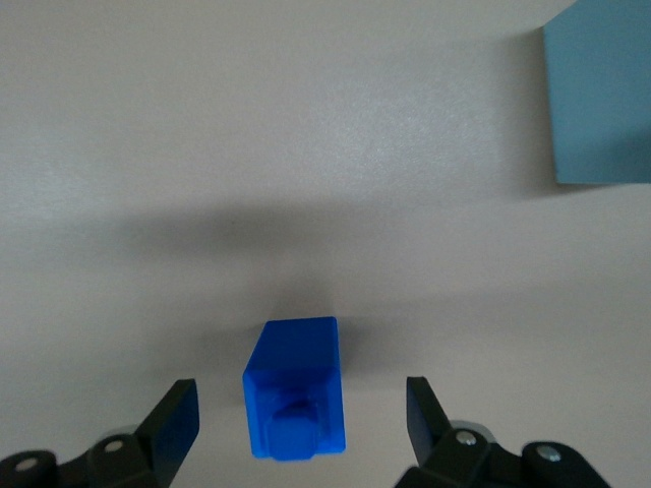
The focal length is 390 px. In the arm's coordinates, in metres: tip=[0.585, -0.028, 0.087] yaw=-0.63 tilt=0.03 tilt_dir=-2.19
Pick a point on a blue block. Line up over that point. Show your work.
Blue block: pixel (292, 373)
Spot straight below the gripper: (315, 307)
Offset right in the image ~ -0.007 m
Offset up in the image ~ -0.009 m
Image right, in the arm's axes = (cos(yaw), sin(yaw)) = (cos(-0.63), sin(-0.63)) = (0.808, -0.589)
Image up, in the arm's axes = (-sin(yaw), cos(yaw)) = (0.589, 0.808)
Move = offset right * image right + offset up * image up = -0.007 * (0.808, -0.589) + (-0.009) * (0.589, 0.808) = (-0.011, -0.003) m
Target = tip + move = (0.585, -0.028) + (-0.011, -0.003) = (0.574, -0.031) m
Distance to move = sqrt((-0.011)**2 + (-0.003)**2) = 0.011 m
Lined up to begin with (within 0.02 m)? 0.011 < 0.02, so yes
